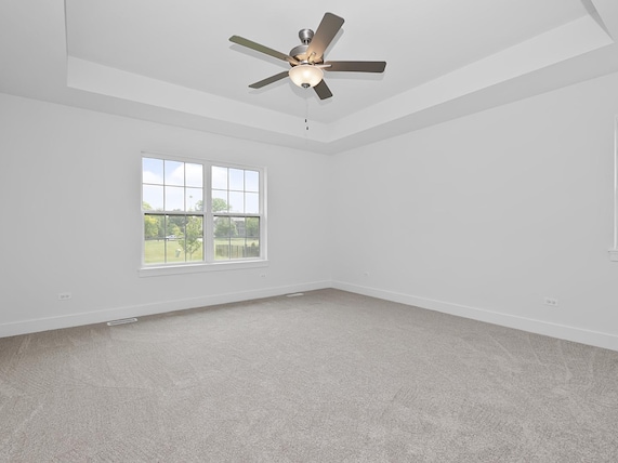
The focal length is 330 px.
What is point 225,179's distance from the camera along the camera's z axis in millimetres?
5399

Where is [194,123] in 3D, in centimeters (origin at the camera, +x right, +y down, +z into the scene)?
(-161, -152, 467)

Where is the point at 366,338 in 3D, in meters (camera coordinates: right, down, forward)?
(0.62, 1.16, 3.62)

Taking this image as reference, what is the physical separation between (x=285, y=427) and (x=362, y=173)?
4653 mm

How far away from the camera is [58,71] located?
3176 mm

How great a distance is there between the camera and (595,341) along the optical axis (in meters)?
3.36

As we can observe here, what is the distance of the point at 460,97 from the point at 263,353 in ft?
11.6

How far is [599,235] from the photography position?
3.38 metres

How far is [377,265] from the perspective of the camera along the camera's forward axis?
569 centimetres

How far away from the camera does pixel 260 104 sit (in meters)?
4.80

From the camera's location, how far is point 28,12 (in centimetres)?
233

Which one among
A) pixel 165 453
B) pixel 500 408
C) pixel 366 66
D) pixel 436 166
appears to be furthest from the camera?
pixel 436 166

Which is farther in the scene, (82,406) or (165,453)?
(82,406)

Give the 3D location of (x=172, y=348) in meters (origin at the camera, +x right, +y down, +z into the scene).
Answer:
(-1.35, 1.16, 3.28)

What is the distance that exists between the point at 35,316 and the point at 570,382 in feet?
17.4

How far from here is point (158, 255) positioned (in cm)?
473

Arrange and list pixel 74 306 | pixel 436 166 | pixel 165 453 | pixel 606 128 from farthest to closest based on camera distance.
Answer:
1. pixel 436 166
2. pixel 74 306
3. pixel 606 128
4. pixel 165 453

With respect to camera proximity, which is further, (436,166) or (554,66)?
(436,166)

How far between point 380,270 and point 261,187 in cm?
249

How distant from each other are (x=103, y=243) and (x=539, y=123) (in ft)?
17.7

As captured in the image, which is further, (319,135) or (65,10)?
(319,135)

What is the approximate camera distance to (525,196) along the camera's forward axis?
3900 millimetres

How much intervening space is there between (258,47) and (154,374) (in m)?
2.68
